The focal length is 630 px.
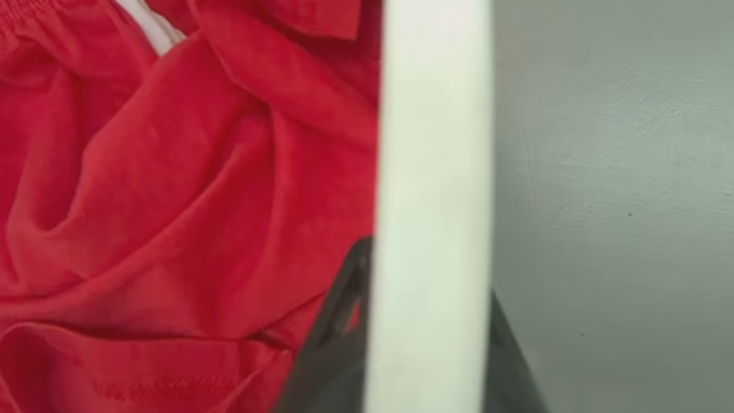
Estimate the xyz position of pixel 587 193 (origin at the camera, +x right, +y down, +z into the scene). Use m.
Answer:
(0.072, -0.004, 0.199)

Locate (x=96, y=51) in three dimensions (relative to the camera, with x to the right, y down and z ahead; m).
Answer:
(-0.076, -0.044, 0.188)

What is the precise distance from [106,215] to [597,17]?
0.16 metres

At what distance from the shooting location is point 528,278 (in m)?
0.20

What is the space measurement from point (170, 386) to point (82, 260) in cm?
4.2

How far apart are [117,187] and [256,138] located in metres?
0.04

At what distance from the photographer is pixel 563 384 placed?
201mm

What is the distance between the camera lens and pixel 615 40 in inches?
7.77

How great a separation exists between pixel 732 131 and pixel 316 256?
134 millimetres

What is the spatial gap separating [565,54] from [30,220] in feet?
0.53

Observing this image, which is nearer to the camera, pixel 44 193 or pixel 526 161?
pixel 44 193

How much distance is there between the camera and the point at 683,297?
0.19 meters

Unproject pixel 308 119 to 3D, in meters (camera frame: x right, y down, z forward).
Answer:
(-0.016, -0.024, 0.181)

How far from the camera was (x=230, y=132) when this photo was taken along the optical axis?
0.621 ft

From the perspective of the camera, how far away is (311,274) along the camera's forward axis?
7.30 inches

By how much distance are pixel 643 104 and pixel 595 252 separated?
0.05 m

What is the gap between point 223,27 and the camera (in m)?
0.16

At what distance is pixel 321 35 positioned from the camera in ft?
0.58

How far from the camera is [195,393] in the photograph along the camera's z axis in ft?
0.59
